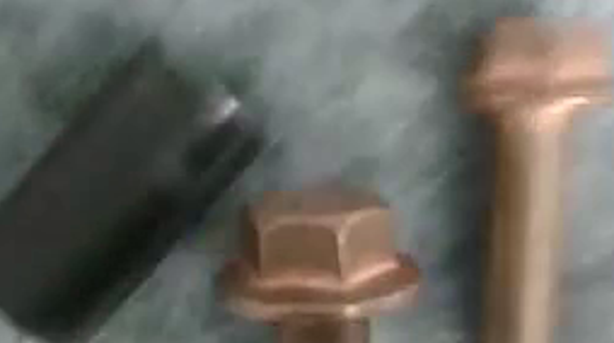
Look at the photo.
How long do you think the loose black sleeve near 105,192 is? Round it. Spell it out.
Three centimetres

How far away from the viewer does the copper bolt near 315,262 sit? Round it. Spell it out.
Eleven centimetres

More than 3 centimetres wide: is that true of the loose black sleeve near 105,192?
No

